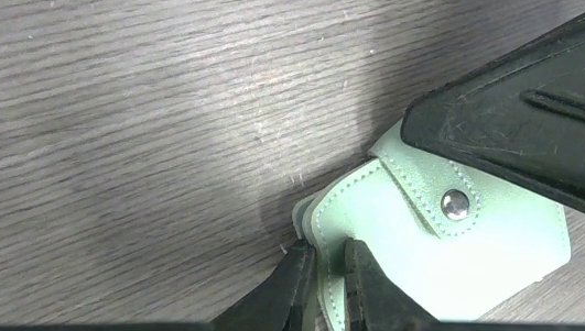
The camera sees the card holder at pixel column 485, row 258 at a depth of 17.5 cm.
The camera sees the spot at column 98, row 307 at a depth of 12.6 cm.
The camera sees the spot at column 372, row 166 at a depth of 15.0 cm.
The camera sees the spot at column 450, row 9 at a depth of 15.9 cm.
